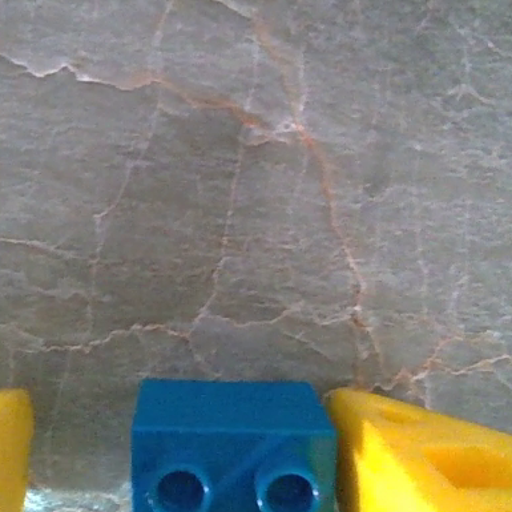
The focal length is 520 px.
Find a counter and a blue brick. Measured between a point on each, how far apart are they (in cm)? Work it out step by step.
Counter: at (174, 104), depth ≈ 9.3 cm
Blue brick: at (234, 455), depth ≈ 8.0 cm
Gap in the image plane ≈ 5.8 cm
Depth gap = 9.3 - 8.0 = 1.3 cm
Total distance = sqrt(gap in the image plane^2 + depth gap^2) = sqrt(5.8^2 + 1.3^2) = 5.9 cm
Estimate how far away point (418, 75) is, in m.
0.092
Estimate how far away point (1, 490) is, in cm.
7.9
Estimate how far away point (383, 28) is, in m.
0.092
